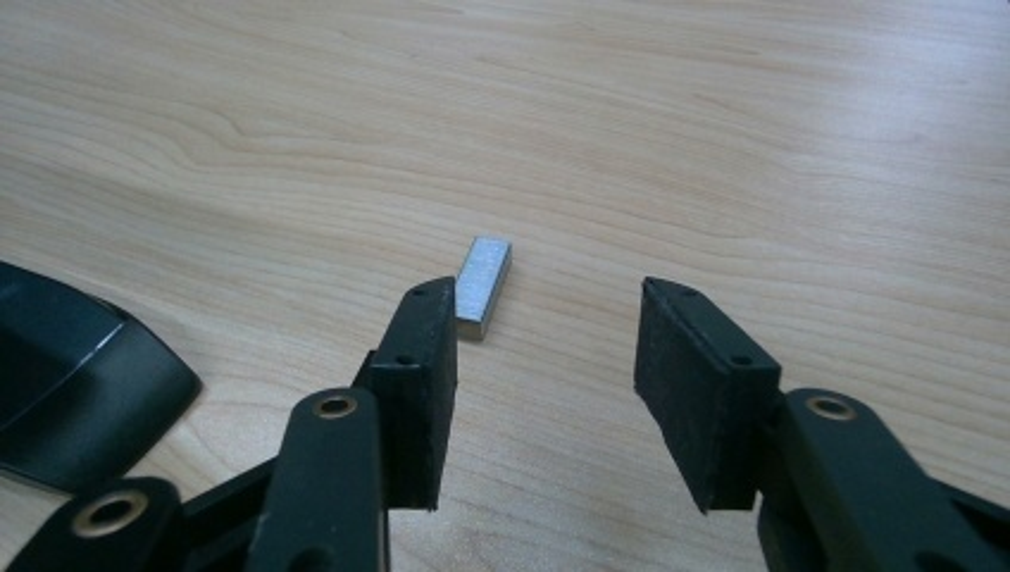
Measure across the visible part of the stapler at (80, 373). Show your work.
Actual size ≈ 5.1 cm
Edge pixels: (37, 483), (109, 304)
Size in pixels = sqrt((109 - 37)^2 + (483 - 304)^2) = 193 px
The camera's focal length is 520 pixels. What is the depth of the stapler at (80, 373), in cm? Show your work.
Depth = focal length * actual size / size in pixels = 520 * 5.1 / 193 = 13.7 cm
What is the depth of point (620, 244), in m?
0.186
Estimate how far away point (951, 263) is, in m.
0.177
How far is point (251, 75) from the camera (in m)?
0.276
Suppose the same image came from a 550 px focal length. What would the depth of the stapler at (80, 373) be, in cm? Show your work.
Depth = focal length * actual size / size in pixels = 550 * 5.1 / 193 = 14.5 cm
